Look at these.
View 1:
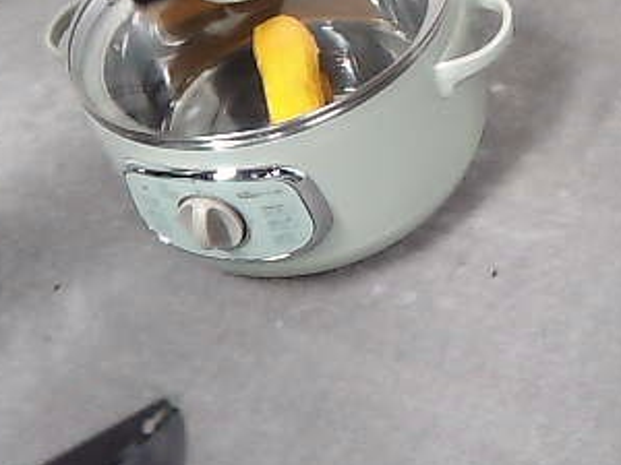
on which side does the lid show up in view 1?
Left
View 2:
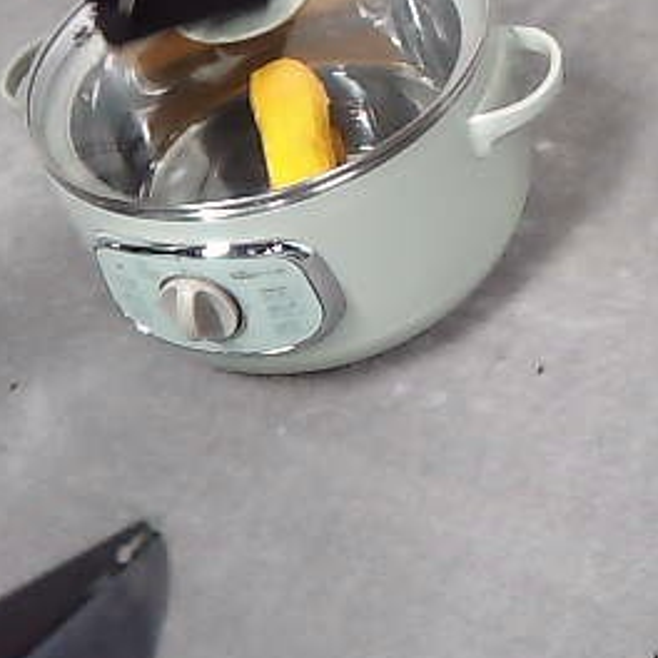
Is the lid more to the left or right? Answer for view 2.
Left
